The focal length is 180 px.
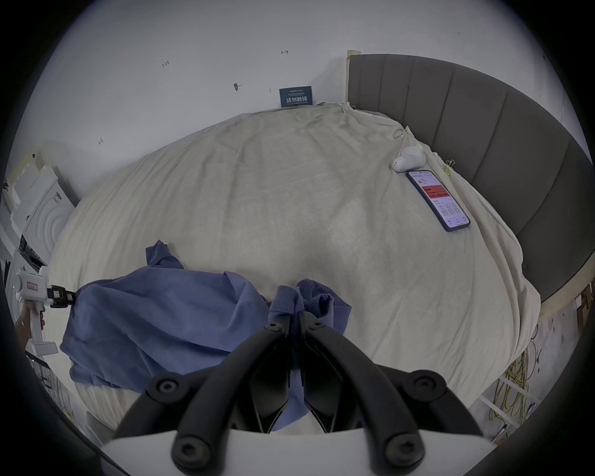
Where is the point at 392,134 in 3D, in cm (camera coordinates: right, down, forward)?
(28.6, -31.3, 42.5)

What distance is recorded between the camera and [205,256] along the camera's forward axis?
0.245 meters

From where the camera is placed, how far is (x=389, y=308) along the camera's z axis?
0.182m

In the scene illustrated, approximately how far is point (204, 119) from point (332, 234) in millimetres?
980

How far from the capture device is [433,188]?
286 mm

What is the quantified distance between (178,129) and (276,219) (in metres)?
0.972

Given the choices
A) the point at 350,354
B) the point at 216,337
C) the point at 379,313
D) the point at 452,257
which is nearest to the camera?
the point at 350,354

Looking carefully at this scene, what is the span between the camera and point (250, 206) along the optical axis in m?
0.296

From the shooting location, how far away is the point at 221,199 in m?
0.317

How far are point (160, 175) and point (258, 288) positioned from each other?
0.524m

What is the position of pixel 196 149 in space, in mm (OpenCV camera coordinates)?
(-364, -320, 513)

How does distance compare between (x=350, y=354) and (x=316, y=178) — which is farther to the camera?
(x=316, y=178)

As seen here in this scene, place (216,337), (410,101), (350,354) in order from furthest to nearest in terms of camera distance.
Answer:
(410,101) > (216,337) > (350,354)

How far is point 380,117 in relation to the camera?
0.472m

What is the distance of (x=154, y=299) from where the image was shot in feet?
0.564

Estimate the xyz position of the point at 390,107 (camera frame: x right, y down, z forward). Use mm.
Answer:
(328, -460, 451)

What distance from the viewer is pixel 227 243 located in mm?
255

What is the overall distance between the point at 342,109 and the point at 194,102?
752mm

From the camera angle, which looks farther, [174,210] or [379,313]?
[174,210]

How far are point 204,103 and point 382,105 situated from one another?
860 millimetres

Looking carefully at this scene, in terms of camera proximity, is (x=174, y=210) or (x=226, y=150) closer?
(x=174, y=210)

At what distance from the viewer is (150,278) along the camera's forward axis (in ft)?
0.597

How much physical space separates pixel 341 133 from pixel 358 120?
0.502 feet
